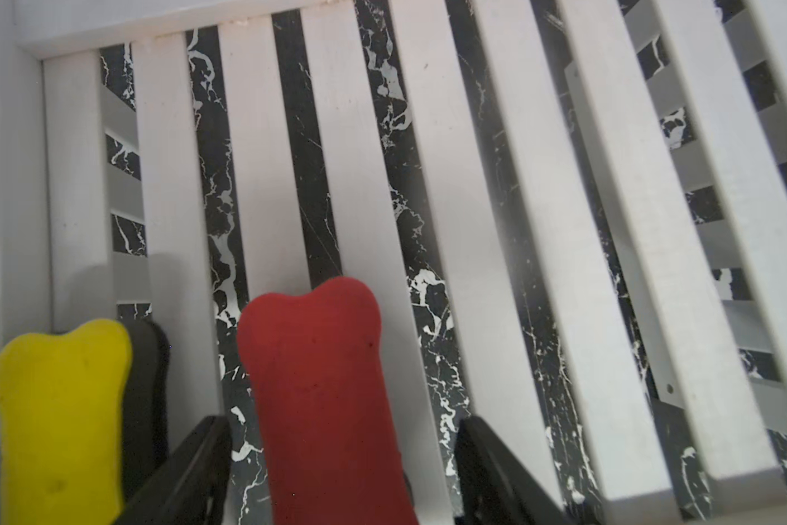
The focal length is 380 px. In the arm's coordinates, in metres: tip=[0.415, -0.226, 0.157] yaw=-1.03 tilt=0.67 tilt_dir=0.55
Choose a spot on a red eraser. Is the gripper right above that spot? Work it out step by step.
Red eraser: at (344, 519)
Where the gripper would land: (346, 436)
Error right in the image ≈ 0.000 m
Error up in the image ≈ -0.014 m
Image right, in the arm's axes = (cos(yaw), sin(yaw)) = (cos(-1.03), sin(-1.03)) = (0.515, -0.857)
Image up, in the arm's axes = (-sin(yaw), cos(yaw)) = (0.857, 0.515)
Move = error right × image right + error up × image up = 0.000 × (0.515, -0.857) + (-0.014) × (0.857, 0.515) = (-0.012, -0.007) m
Target = tip + move = (0.415, -0.226) + (-0.012, -0.007) = (0.403, -0.233) m
Length of the move = √((-0.012)² + (-0.007)²) = 0.014 m
Lined up (within 0.02 m)? 0.014 < 0.02, so yes
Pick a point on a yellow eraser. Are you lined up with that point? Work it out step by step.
Yellow eraser: at (57, 375)
Where the gripper would land: (346, 436)
Error right in the image ≈ -0.075 m
Error up in the image ≈ 0.013 m
Image right, in the arm's axes = (cos(yaw), sin(yaw)) = (cos(-1.03), sin(-1.03)) = (0.515, -0.857)
Image up, in the arm's axes = (-sin(yaw), cos(yaw)) = (0.857, 0.515)
Move = error right × image right + error up × image up = -0.075 × (0.515, -0.857) + 0.013 × (0.857, 0.515) = (-0.027, 0.071) m
Target = tip + move = (0.415, -0.226) + (-0.027, 0.071) = (0.388, -0.155) m
Length of the move = √((-0.027)² + 0.071²) = 0.076 m
Lined up (within 0.02 m)? 0.076 ≥ 0.02, so no
